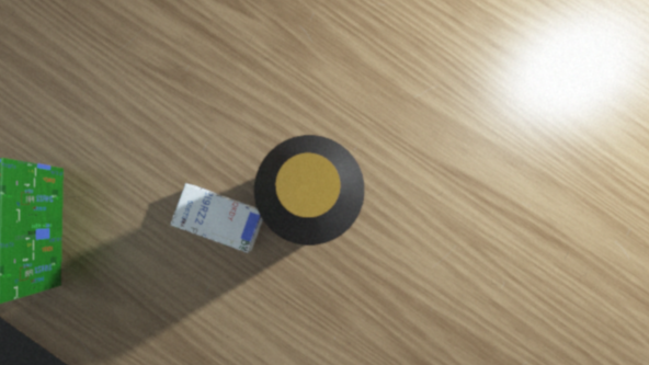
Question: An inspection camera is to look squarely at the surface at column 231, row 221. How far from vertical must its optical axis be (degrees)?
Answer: 0

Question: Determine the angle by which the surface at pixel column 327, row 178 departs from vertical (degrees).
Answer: 90

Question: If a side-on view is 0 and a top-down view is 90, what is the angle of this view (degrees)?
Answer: 86

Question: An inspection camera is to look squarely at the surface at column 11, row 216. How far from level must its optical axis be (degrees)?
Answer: 0

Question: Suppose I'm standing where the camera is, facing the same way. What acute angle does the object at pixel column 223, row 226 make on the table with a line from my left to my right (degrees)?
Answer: 20

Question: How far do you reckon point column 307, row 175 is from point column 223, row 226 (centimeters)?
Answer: 13

